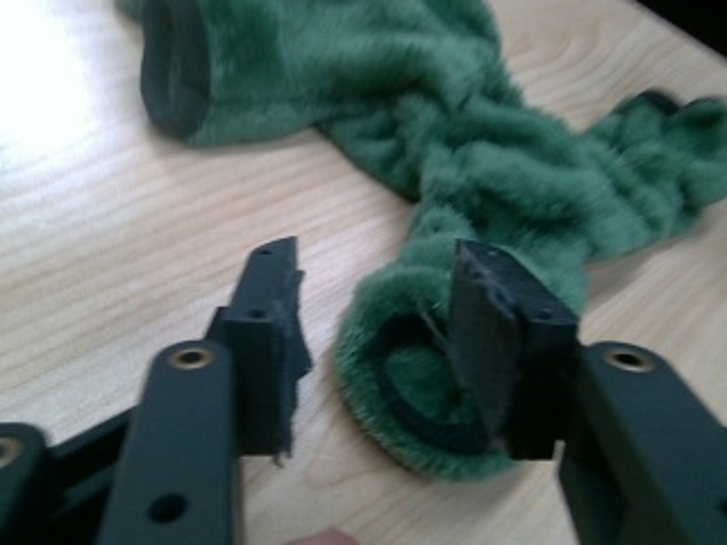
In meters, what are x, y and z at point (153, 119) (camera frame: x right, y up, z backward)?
(-0.071, 0.052, -0.161)

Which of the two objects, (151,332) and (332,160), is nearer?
(151,332)

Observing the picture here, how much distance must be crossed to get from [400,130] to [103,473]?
15.3 cm

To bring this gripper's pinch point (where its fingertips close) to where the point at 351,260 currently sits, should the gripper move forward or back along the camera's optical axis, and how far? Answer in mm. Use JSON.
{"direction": "forward", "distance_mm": 42}

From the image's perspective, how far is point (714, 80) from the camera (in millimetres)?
391

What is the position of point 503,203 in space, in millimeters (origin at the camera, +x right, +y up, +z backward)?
(44, 22, -159)

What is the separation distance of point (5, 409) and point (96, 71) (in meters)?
0.125

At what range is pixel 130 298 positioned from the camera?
0.400 feet

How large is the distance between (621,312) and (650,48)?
0.301 metres

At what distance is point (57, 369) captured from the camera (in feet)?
0.347

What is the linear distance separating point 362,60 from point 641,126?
0.142 meters

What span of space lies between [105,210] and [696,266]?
9.11 inches

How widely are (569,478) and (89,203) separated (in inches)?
5.25

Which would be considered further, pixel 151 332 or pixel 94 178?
pixel 94 178

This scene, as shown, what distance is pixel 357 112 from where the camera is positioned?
18.7 centimetres

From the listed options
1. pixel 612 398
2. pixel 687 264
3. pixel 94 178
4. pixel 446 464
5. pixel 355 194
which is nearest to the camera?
pixel 612 398

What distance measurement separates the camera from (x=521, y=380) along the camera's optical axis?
3.02 inches

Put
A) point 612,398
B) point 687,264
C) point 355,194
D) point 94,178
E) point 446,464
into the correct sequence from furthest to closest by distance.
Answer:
point 687,264, point 355,194, point 94,178, point 446,464, point 612,398

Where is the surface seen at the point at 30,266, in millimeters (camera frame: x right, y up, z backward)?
(-84, 1, -118)

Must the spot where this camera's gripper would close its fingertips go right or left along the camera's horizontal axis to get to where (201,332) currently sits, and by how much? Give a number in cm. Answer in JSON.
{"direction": "left", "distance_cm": 4.3}

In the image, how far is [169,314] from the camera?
0.123 metres

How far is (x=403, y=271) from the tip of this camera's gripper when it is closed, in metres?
0.012

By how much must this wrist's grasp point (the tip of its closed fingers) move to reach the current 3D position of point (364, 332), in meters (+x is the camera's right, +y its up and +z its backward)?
(-0.001, -0.008, -0.013)

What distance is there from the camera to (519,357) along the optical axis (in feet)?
0.249

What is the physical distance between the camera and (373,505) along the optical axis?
11.2 cm

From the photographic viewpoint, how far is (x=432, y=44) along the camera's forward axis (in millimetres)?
187

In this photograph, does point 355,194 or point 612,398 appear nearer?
point 612,398
